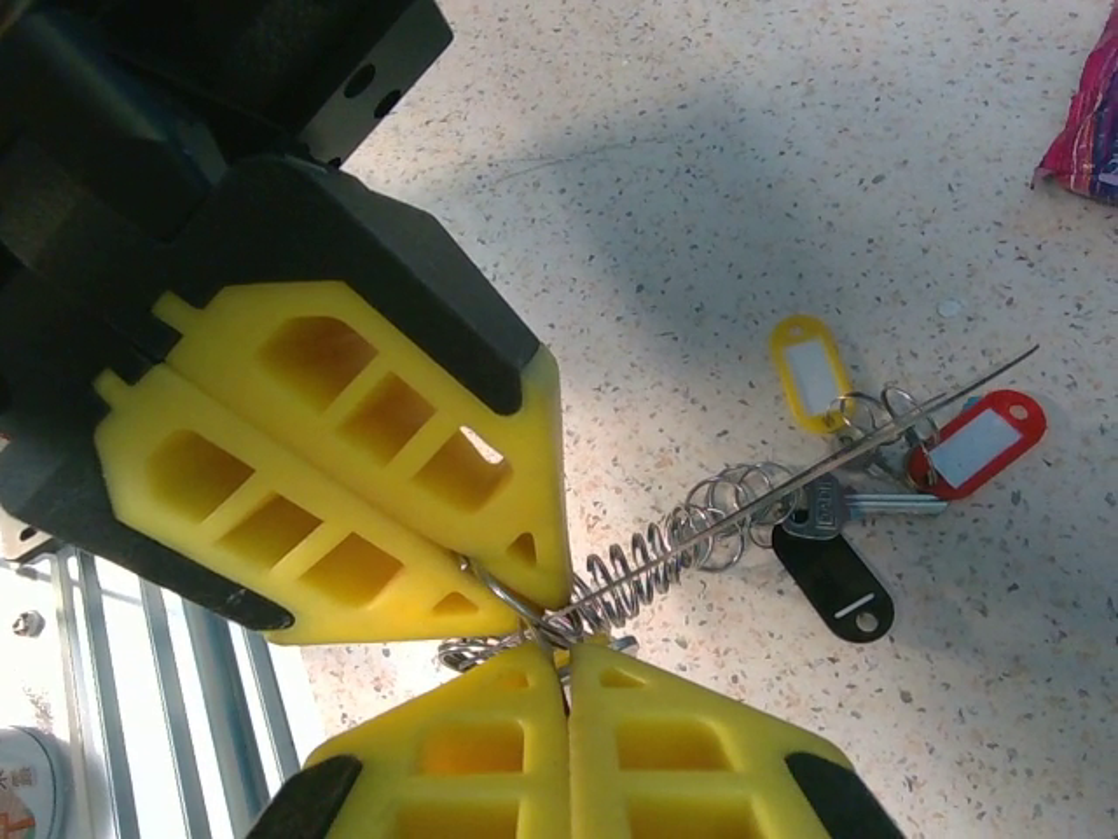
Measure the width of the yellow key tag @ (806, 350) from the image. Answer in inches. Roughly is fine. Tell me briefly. Measured across, the yellow key tag @ (806, 350) comes to 1 in.
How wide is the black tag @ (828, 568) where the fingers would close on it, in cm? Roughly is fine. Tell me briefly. Measured across, the black tag @ (828, 568) comes to 2 cm.
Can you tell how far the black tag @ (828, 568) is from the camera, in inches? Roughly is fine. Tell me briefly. The black tag @ (828, 568) lies at roughly 9 in from the camera.
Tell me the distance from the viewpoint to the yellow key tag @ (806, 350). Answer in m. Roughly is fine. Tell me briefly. The camera sees the yellow key tag @ (806, 350) at a depth of 0.26 m.
